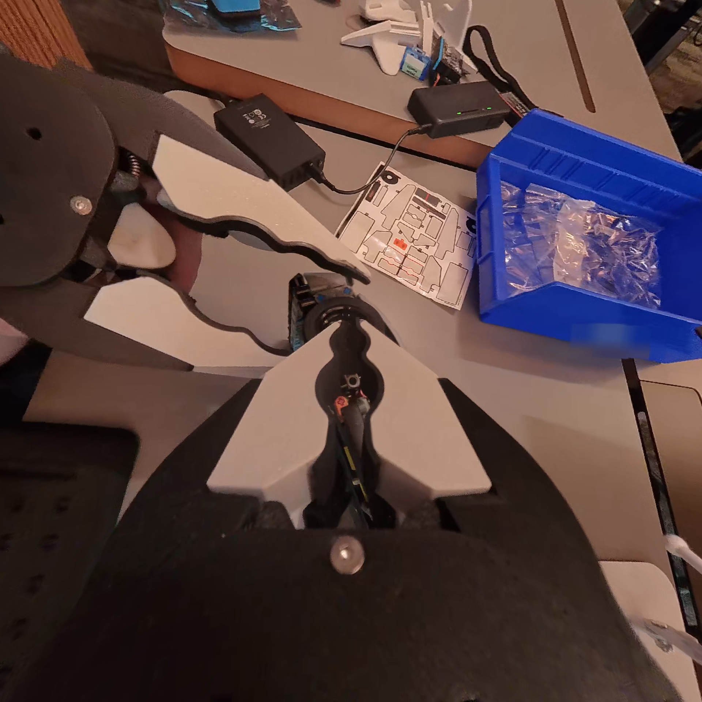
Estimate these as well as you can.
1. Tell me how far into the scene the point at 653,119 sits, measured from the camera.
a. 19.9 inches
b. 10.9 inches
a. 19.9 inches
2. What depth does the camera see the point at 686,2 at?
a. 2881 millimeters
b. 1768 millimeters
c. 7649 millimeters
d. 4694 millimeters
b. 1768 millimeters
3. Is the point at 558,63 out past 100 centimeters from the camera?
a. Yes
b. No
b. No
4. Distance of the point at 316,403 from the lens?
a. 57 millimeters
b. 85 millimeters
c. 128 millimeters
b. 85 millimeters
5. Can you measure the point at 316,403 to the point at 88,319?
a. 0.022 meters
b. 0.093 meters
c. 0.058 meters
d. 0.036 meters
b. 0.093 meters
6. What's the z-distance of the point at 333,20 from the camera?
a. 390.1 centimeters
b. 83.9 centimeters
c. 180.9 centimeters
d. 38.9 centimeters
d. 38.9 centimeters
